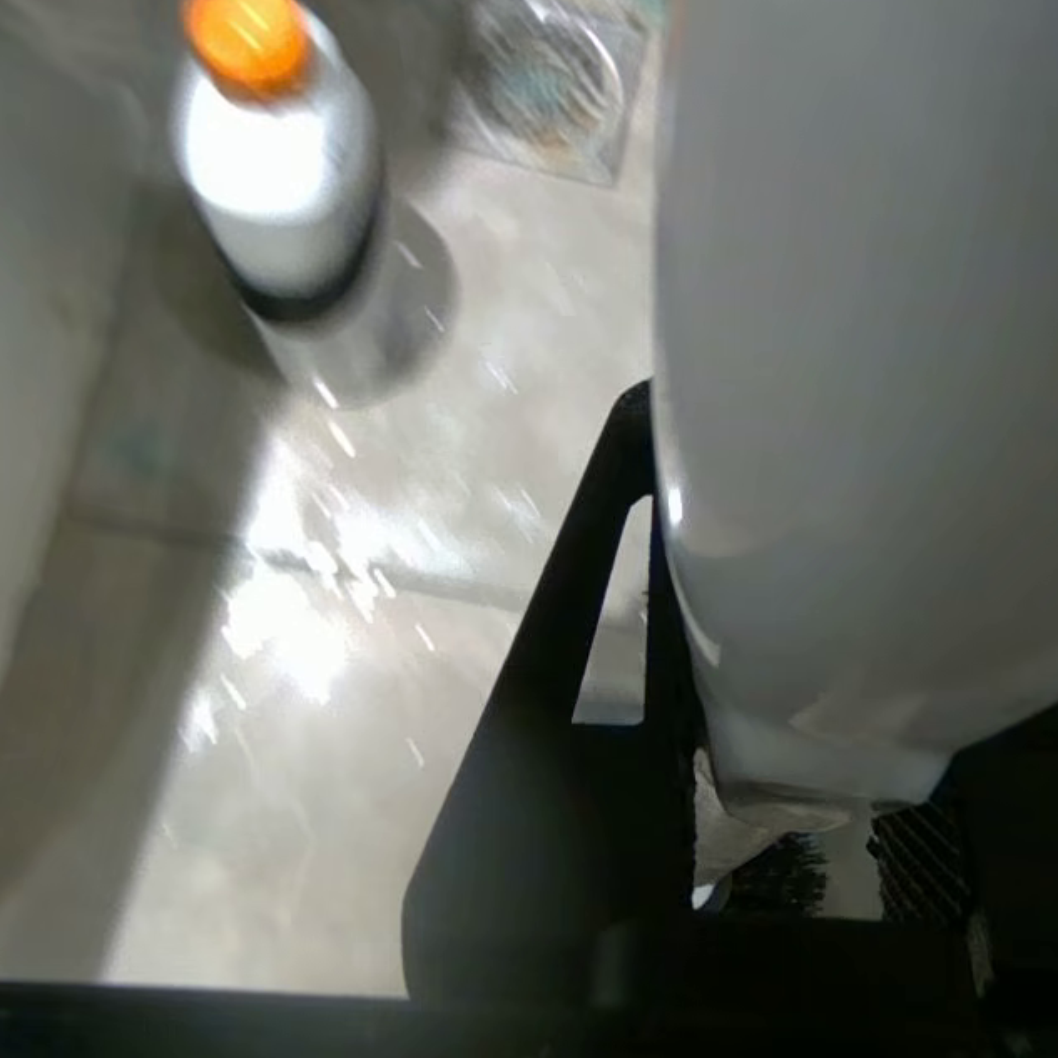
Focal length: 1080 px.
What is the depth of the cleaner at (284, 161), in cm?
34.0
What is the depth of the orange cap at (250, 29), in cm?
28.9
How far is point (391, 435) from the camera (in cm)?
54.8
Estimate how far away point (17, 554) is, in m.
0.486
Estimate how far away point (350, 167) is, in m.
0.340
